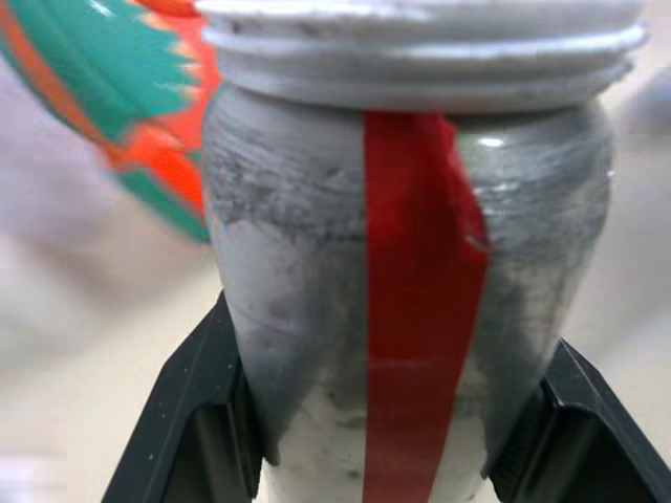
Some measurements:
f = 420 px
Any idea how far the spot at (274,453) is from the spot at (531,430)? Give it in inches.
Roughly 1.6 in in a straight line.
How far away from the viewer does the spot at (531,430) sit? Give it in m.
I'd estimate 0.061 m.
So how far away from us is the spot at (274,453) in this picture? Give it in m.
The spot at (274,453) sits about 0.069 m away.
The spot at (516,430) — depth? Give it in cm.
Maybe 6.3 cm.
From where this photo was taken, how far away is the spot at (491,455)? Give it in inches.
2.6 in from the camera.
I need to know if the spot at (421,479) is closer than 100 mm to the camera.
yes
